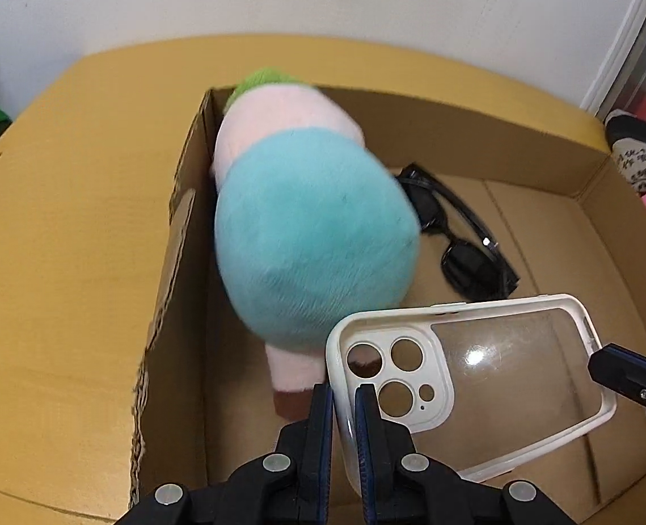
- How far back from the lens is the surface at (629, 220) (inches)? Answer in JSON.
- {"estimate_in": 11.0}
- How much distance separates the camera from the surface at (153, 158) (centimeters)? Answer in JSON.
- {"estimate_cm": 29.8}
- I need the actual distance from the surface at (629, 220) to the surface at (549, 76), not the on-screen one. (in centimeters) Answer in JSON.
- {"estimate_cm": 65.4}
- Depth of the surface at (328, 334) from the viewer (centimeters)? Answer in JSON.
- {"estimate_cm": 13.8}
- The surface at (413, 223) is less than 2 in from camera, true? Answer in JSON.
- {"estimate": false}
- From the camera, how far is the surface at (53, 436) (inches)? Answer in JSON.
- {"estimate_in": 5.6}
